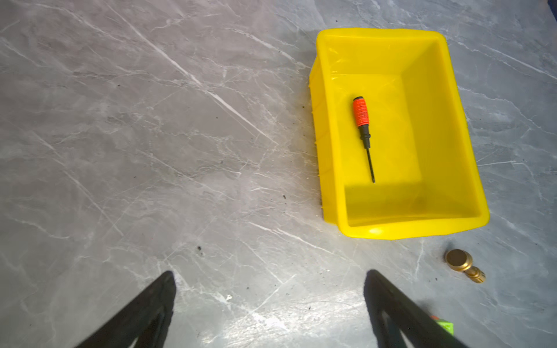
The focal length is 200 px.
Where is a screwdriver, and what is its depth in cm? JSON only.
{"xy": [360, 109], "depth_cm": 30.0}
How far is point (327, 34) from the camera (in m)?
0.252
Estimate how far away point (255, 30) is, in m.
0.333
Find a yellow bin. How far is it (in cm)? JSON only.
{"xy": [387, 65], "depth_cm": 31.2}
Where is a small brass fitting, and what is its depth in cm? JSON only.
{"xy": [459, 260], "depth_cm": 26.7}
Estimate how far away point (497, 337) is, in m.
0.272
